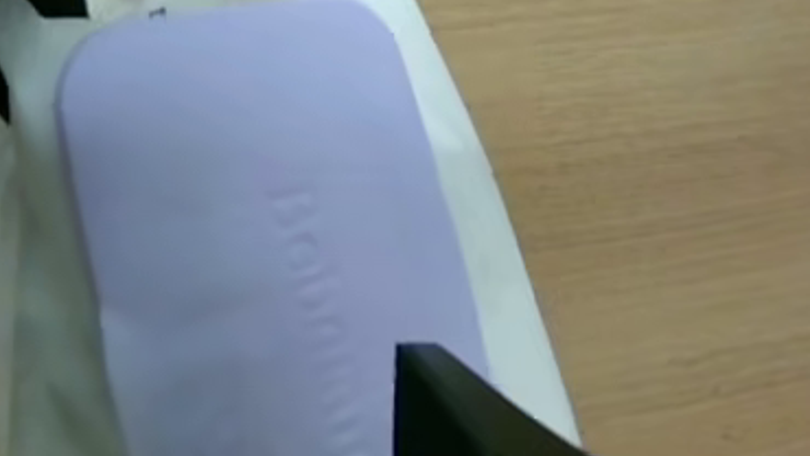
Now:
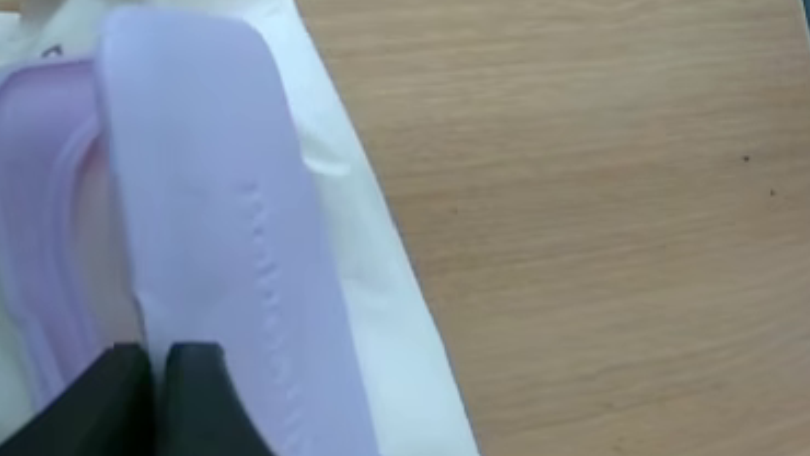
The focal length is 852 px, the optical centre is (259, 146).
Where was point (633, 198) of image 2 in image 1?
[731, 175]
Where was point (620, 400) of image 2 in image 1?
[725, 385]
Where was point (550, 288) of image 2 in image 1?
[648, 268]
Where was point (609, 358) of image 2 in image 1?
[712, 341]
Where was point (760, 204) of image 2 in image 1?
out of view
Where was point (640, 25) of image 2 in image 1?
out of view
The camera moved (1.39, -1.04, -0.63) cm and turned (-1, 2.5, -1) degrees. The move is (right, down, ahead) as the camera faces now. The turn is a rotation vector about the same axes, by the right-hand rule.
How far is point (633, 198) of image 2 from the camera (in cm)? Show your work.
Match in image 1: (731, 175)
Lens distortion: small
Without the rotation = (731, 175) rotated by (1, -2.5, 1) degrees = (683, 167)
Shift in x = 683 − 633 = 50 px
Pixels from centre = 683 − 259 = 424 px
Depth = (focal length × move right − pixels from centre × move ahead) ÷ shift = (852 × 1.39 − 424 × (-0.63)) ÷ 50 = (1184.28 − (-267.12)) ÷ 50 = 1451.4 ÷ 50 = 29.0 cm
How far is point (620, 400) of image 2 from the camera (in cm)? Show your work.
Match in image 1: (725, 385)
Lens distortion: small
Without the rotation = (725, 385) rotated by (1, -2.5, 1) degrees = (672, 371)
Shift in x = 672 − 620 = 52 px
Pixels from centre = 672 − 259 = 413 px
Depth = (focal length × move right − pixels from centre × move ahead) ÷ shift = (852 × 1.39 − 413 × (-0.63)) ÷ 52 = (1184.28 − (-260.19)) ÷ 52 = 1444.47 ÷ 52 = 27.8 cm
